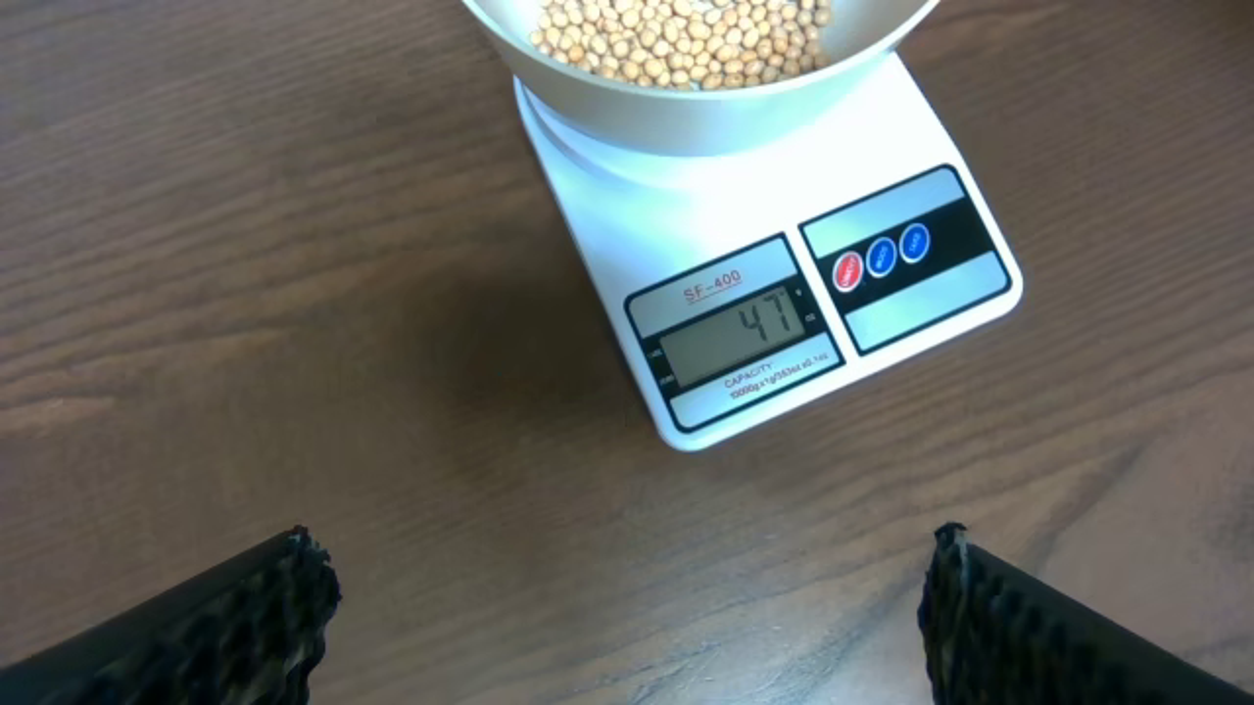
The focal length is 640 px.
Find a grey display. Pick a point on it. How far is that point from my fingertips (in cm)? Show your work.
Where the fingertips would meet: pixel (624, 579), depth ≈ 9.5 cm
Grey display: pixel (751, 326), depth ≈ 23.6 cm
Ahead = object depth - fingertip depth = 23.6 - 9.5 = 14.1 cm
Right of the fingertips ≈ 4.5 cm
Down from the fingertips ≈ -4.4 cm
Distance = sqrt(ahead^2 + right^2 + down^2) = sqrt(14.1^2 + 4.5^2 + (-4.4)^2) = 15.4 cm
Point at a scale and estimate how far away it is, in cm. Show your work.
Pixel: (794, 257)
Edge pixels: (591, 274), (937, 121)
Apparent span = sqrt((937 - 591)^2 + (274 - 121)^2) = 378 px
Real span ≈ 14.9 cm
Depth = focal length * real span / apparent span = 640 * 14.9 / 378 = 25.2 cm
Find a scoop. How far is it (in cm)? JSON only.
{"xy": [694, 124], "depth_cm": 17.9}
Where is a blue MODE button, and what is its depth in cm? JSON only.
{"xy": [916, 237], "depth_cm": 24.2}
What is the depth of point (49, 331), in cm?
26.2
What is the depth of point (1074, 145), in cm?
27.1
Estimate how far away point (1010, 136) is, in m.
0.273
